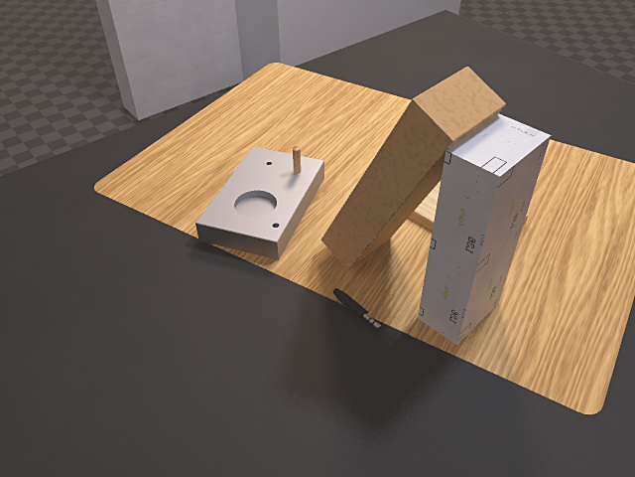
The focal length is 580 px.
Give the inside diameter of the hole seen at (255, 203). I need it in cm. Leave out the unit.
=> 3
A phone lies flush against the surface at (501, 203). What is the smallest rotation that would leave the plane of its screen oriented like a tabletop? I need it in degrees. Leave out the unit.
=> 90
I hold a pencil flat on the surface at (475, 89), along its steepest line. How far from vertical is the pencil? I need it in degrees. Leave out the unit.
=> 65
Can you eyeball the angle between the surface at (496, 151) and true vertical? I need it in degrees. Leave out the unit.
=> 90
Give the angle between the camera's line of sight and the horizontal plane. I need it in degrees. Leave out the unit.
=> 43
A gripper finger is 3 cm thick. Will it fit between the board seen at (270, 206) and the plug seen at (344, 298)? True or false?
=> True.
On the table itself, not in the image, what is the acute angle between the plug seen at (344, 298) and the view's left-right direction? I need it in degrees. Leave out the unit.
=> 49
